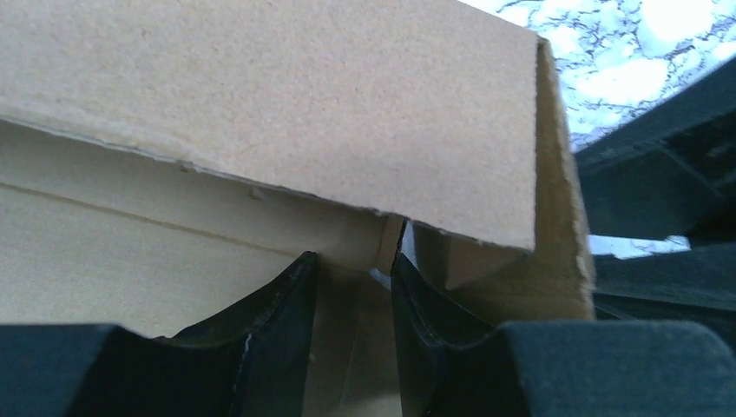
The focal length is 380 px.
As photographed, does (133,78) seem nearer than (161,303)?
Yes

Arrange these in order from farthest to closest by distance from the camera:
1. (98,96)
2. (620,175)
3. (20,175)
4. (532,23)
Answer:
(532,23) → (20,175) → (620,175) → (98,96)

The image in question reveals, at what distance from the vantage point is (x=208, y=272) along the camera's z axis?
14.5 centimetres

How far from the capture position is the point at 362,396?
15.4cm

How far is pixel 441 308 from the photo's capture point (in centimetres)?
8.9

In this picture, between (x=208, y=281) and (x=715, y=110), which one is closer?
(x=715, y=110)

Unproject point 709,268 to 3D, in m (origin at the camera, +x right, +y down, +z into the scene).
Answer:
(0.072, 0.012, 0.080)

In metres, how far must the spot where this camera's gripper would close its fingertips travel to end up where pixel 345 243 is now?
0.01

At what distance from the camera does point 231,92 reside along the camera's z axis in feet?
0.25

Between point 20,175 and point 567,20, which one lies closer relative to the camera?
point 20,175

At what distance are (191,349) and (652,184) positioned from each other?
12.5cm

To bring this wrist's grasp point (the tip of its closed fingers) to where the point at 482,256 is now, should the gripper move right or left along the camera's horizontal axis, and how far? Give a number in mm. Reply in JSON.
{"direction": "right", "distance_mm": 39}

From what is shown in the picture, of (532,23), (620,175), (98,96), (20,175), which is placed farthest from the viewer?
(532,23)

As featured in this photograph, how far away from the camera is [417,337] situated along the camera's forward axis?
0.225ft

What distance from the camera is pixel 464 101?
3.33 inches

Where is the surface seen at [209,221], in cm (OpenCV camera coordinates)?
(-6.4, 0.4, 14.7)

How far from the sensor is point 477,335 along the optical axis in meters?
0.07

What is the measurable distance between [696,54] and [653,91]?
5.3 centimetres

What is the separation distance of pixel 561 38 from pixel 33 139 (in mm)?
253

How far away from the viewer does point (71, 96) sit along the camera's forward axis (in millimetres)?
70

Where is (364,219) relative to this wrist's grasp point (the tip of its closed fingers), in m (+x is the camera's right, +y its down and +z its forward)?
(0.004, -0.016, 0.012)

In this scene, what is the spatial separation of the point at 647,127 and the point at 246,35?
10.6 centimetres

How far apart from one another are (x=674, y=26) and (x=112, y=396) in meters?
0.33

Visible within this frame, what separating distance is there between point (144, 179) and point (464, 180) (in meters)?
0.12

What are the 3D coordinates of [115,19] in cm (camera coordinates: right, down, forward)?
(-5.3, -4.0, 7.7)

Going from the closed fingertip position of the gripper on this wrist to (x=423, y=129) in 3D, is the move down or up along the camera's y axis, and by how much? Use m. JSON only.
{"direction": "up", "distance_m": 0.037}

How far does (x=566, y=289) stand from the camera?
84mm
